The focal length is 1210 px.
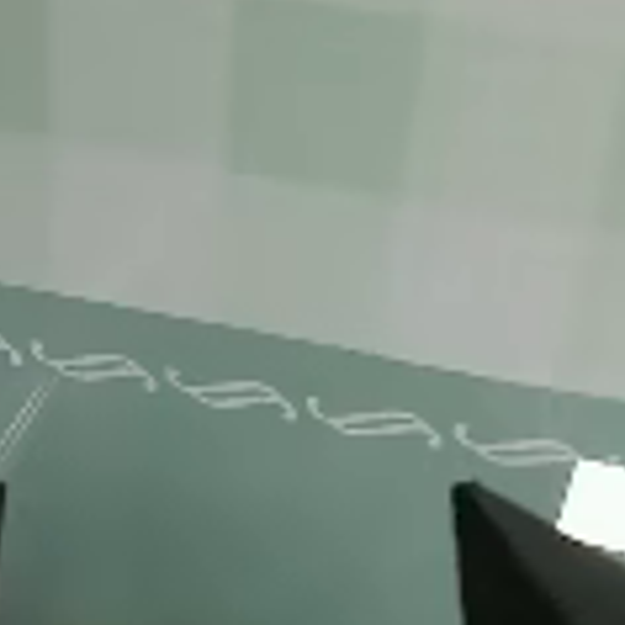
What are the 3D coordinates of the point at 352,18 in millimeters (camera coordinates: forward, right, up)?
(253, 8, 61)

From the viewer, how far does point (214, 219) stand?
0.934 ft

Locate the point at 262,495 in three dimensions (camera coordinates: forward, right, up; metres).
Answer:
(0.328, -0.014, -0.049)

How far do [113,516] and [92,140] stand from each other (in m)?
0.117

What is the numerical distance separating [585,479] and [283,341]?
8.2cm

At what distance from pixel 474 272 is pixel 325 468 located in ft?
0.233

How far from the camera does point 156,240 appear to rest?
0.291m

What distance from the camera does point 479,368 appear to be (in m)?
0.295

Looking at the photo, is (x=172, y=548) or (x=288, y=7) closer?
(x=288, y=7)

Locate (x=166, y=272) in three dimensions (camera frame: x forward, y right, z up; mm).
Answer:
(295, -36, 10)

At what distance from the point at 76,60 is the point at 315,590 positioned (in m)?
0.164

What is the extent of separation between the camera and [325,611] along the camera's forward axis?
1.142ft

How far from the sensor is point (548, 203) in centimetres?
26.9

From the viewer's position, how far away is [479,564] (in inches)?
7.28

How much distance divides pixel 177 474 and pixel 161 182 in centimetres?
8.9

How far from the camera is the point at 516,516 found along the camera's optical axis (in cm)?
18.0

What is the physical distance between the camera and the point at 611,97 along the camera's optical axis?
0.834 feet

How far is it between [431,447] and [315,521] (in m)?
0.042

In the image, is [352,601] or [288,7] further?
[352,601]

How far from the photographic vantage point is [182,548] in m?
0.344
